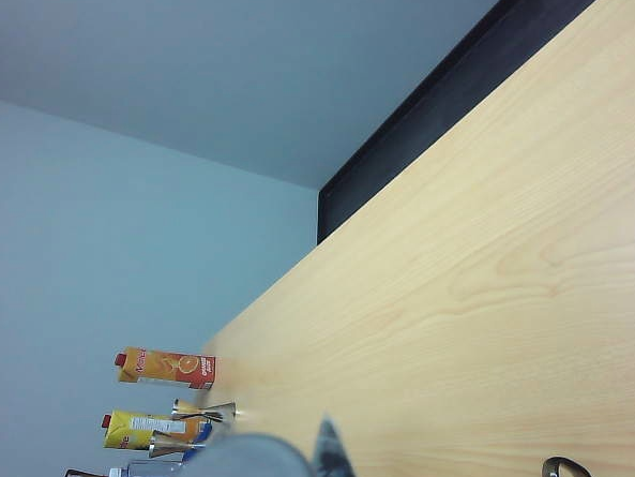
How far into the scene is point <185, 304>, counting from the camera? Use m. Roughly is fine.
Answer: 2.24 m
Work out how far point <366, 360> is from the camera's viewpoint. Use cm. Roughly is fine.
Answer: 62 cm
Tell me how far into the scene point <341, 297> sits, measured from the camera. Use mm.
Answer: 731 mm
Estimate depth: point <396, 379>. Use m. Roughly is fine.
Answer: 0.55 m
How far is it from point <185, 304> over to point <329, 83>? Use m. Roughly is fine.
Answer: 1.18 m
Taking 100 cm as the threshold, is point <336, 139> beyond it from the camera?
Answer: Yep
